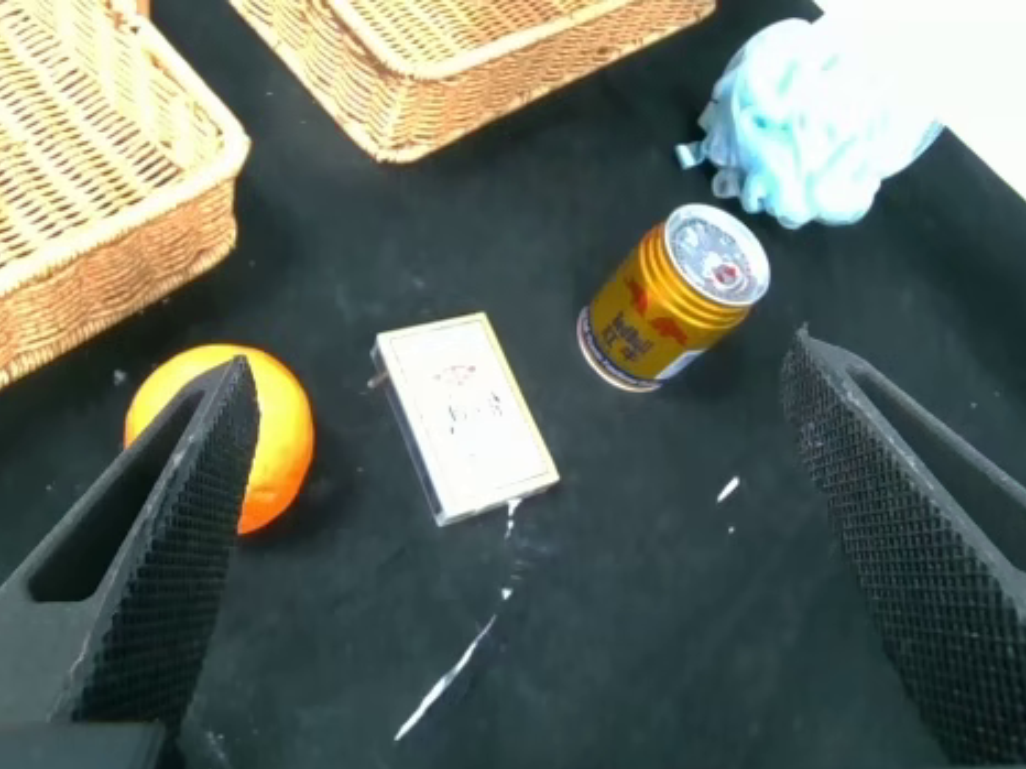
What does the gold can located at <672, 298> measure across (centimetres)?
6.1 centimetres

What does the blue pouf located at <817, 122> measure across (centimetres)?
13.1 centimetres

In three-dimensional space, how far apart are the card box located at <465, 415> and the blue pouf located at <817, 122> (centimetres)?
30.3 centimetres

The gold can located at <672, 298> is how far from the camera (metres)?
0.346 metres

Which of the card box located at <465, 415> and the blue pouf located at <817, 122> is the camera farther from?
The blue pouf

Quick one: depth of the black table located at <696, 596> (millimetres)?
362 millimetres

